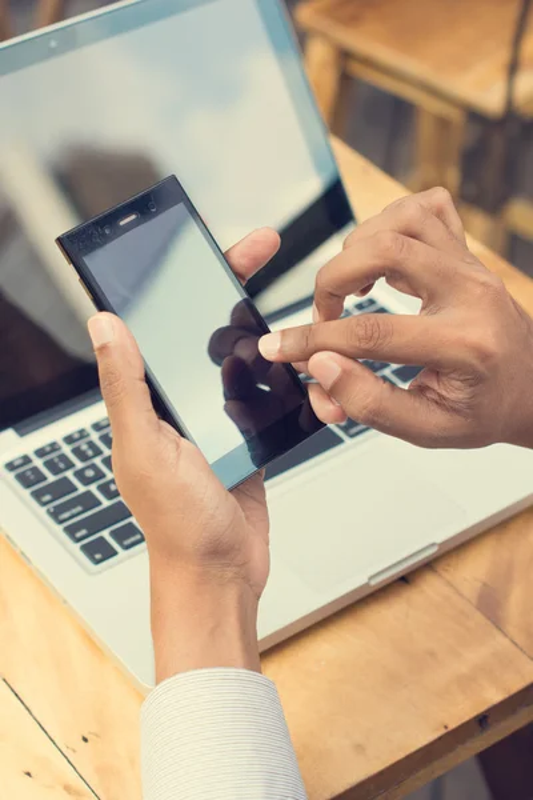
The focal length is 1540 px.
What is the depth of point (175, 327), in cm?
67.5
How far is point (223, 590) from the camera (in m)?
0.629
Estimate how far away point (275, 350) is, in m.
0.652
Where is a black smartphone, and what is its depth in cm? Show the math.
Pixel: (192, 331)
Edges: (115, 208), (272, 459)
Size in the image = √((272 - 115)² + (459 - 208)²) = 296 px
Real size ≈ 13.0 cm
Distance = focal length × real size / size in the image = 1540 × 13.0 / 296 = 67.6 cm
